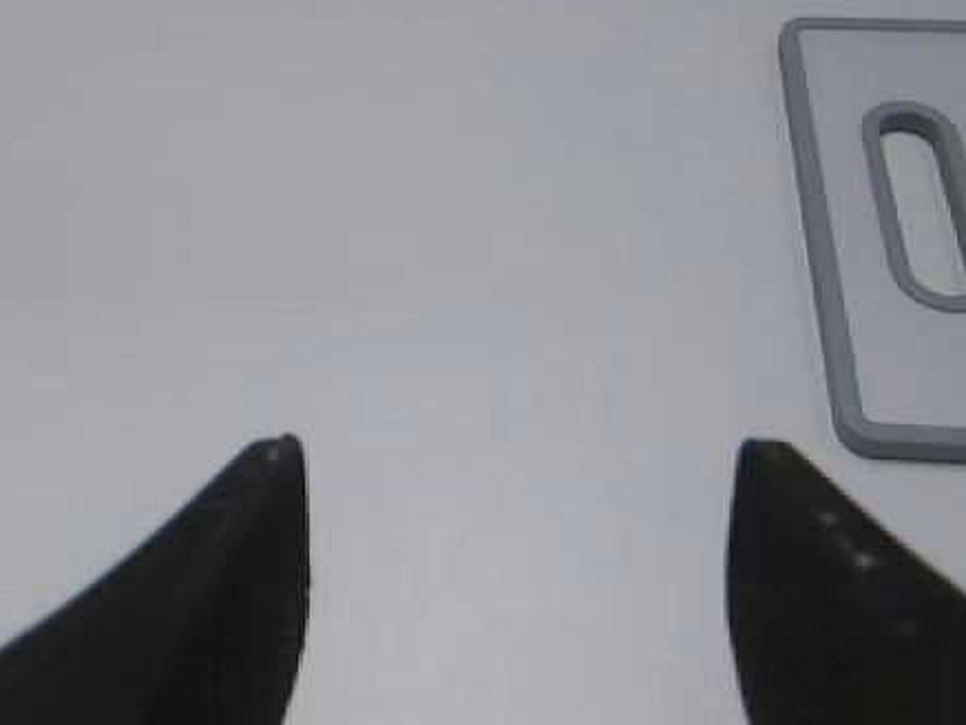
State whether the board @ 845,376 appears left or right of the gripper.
right

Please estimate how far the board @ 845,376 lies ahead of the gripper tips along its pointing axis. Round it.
roughly 25 cm

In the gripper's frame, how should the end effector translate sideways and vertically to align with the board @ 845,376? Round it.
12 cm to the right / 11 cm down

